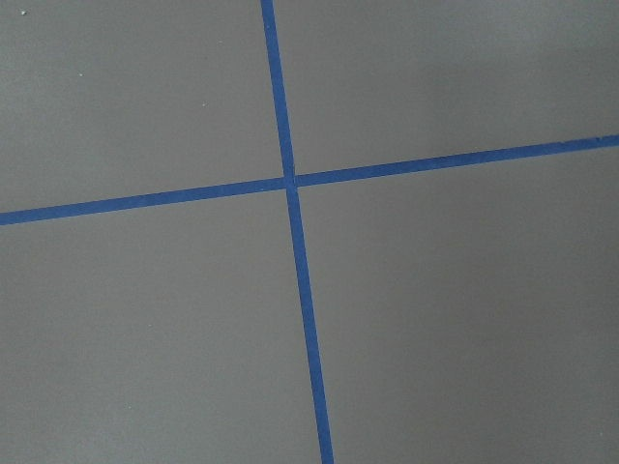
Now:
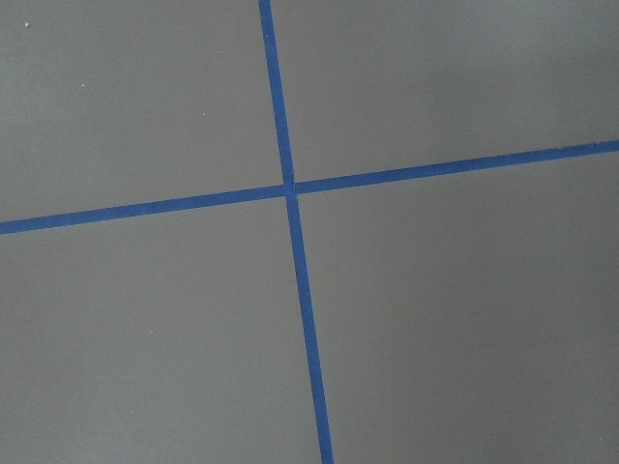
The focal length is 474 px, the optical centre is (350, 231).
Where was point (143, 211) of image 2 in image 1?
[141, 203]
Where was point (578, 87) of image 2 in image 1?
[581, 81]
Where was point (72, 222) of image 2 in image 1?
[69, 214]
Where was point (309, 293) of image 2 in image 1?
[309, 287]
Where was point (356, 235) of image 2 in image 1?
[357, 228]
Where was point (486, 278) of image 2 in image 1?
[487, 273]
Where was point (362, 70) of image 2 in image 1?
[363, 61]
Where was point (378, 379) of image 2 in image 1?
[378, 373]
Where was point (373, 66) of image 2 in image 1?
[375, 58]
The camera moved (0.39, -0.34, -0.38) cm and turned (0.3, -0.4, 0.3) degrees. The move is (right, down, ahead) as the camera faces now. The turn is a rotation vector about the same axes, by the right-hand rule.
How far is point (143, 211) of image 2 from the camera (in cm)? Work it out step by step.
Match in image 1: (141, 203)
Lens distortion: small
Corrected for the turn = (141, 203) rotated by (-0.3, 0.4, -0.3) degrees = (145, 207)
Shift in y = 207 − 211 = -4 px, too small to triangulate
Estimated depth ≈ 42.3 cm
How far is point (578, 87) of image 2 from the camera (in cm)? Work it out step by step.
Match in image 1: (581, 81)
Lens distortion: small
Corrected for the turn = (581, 81) rotated by (-0.3, 0.4, -0.3) degrees = (584, 82)
Shift in x = 584 − 578 = 6 px, too small to triangulate
Estimated depth ≈ 43.1 cm
